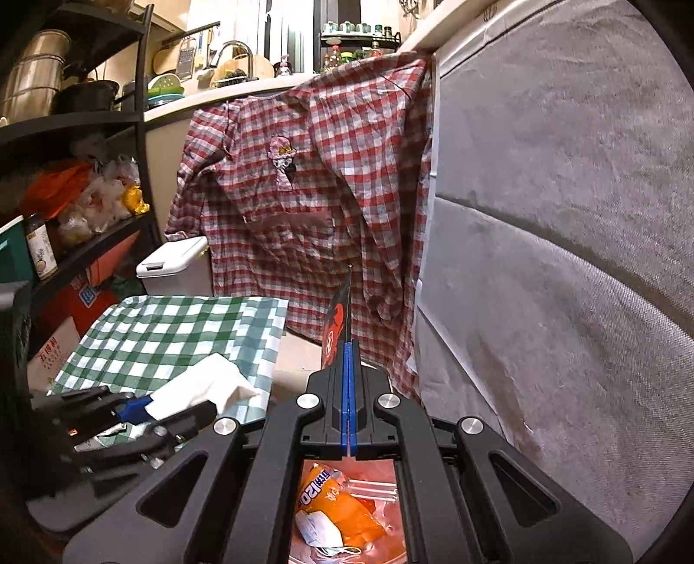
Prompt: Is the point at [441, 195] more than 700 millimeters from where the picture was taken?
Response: No.

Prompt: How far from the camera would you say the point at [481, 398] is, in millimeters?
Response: About 260 millimeters.

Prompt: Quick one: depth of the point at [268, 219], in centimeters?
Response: About 72.2 centimeters.

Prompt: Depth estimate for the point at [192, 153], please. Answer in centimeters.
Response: About 64.4 centimeters.

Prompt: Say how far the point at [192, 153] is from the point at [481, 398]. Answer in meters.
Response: About 0.908 meters.

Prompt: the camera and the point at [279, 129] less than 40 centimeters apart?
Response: No.

